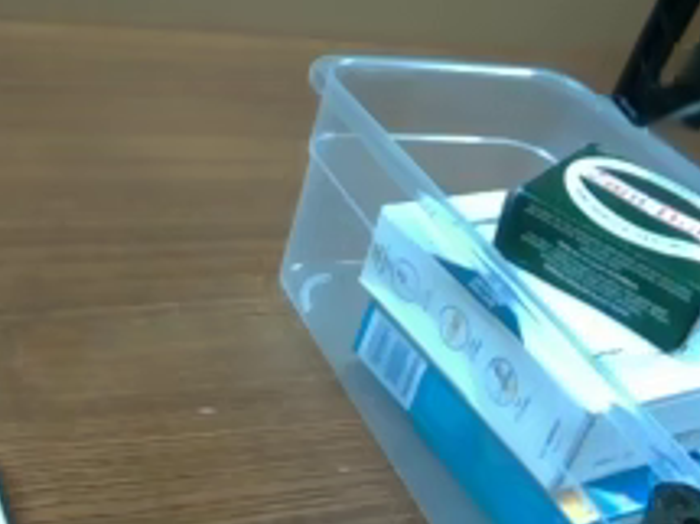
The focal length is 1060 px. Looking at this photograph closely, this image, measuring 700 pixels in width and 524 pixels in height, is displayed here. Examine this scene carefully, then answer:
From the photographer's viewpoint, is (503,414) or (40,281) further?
(40,281)

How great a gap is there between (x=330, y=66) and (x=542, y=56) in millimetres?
424

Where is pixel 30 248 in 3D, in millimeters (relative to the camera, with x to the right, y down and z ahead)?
(-131, -5, 420)

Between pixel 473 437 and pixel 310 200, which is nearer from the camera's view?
pixel 473 437

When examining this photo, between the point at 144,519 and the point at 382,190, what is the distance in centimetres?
13.9

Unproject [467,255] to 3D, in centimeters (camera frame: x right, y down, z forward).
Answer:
(3.5, -0.3, 35.3)

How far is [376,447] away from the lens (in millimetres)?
390

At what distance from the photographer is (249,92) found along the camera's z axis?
605 mm

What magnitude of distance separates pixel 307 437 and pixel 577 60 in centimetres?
50.3

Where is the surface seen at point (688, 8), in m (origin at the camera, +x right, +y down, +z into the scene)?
(0.100, -0.077, 0.339)

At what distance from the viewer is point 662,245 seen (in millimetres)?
354

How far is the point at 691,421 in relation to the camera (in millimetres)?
360

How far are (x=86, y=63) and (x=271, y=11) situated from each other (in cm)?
14.8

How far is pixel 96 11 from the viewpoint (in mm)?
619

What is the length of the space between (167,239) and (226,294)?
40 mm

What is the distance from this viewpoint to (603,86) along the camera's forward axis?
775 millimetres

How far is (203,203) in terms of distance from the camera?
49.1cm

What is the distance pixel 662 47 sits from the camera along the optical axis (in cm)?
34.6

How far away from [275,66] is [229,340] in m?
0.278

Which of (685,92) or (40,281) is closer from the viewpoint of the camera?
(685,92)

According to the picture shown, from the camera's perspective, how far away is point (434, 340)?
1.222 feet
